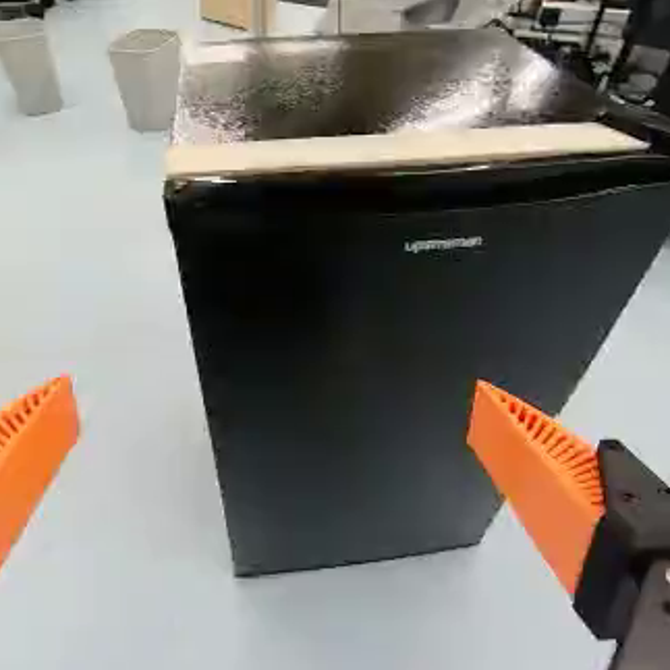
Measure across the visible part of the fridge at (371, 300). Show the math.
True size ≈ 47.5 cm
Endpoints: (185, 310), (638, 287)
Apparent size = √((638 − 185)² + (310 − 287)²) = 454 px
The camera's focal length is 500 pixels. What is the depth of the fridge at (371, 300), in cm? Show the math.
Depth = focal length × true size / apparent size = 500 × 47.5 / 454 = 52.3 cm
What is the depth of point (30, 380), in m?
1.285
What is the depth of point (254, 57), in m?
0.658
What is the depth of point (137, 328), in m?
1.430
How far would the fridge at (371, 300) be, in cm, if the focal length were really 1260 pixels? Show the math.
Depth = focal length × true size / apparent size = 1260 × 47.5 / 454 = 131.8 cm
